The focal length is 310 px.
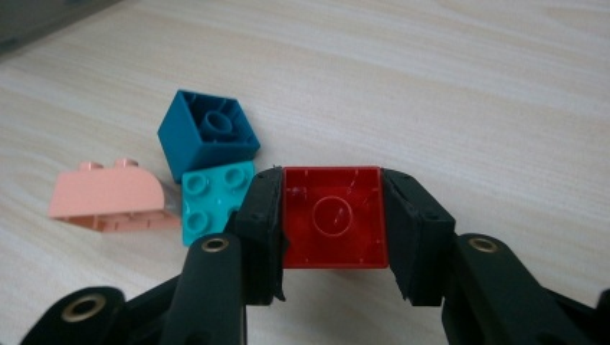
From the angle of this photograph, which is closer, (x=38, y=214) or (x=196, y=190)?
(x=196, y=190)

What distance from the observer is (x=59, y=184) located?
0.409ft

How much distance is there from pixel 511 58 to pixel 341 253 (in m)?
0.148

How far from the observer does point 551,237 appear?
0.425 ft

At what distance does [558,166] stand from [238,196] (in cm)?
14.4

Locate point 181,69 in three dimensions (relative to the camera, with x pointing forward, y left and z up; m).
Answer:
(0.182, 0.071, 0.060)

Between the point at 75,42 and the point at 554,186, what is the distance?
0.279 meters

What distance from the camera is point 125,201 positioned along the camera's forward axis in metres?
0.119

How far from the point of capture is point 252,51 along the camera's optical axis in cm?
18.2

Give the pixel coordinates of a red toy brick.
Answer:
[334,217]

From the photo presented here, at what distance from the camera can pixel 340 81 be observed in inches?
6.63

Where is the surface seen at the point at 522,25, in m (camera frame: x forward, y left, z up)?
(0.172, -0.121, 0.082)

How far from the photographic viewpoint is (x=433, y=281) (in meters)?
0.076

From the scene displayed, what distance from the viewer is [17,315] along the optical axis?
0.449ft

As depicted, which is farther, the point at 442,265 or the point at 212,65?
the point at 212,65

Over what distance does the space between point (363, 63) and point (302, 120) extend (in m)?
0.048

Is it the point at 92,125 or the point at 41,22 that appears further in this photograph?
the point at 41,22

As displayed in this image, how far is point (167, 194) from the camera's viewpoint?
4.83 inches
